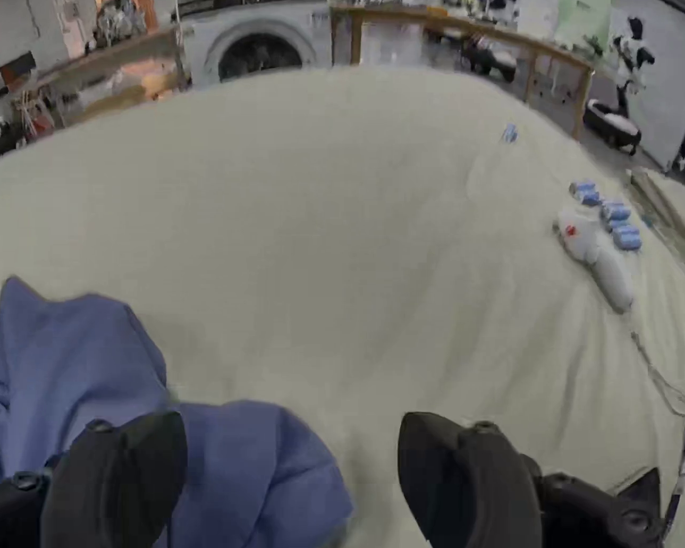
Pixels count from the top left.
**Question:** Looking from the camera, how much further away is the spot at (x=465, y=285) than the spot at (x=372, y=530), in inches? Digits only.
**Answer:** 4.4

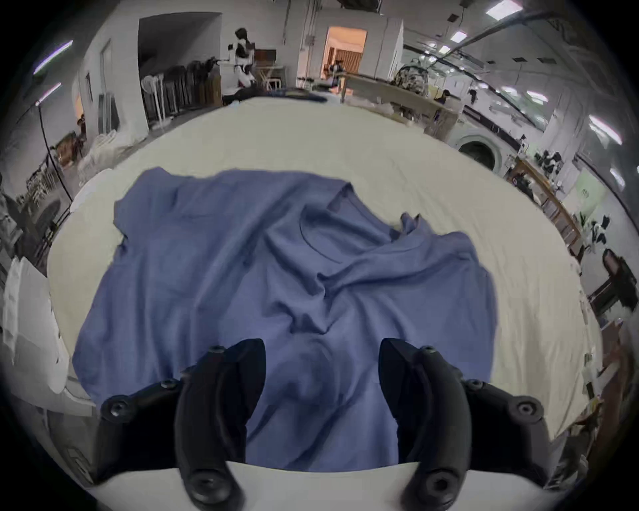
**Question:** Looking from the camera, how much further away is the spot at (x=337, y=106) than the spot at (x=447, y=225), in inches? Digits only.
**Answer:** 13.9

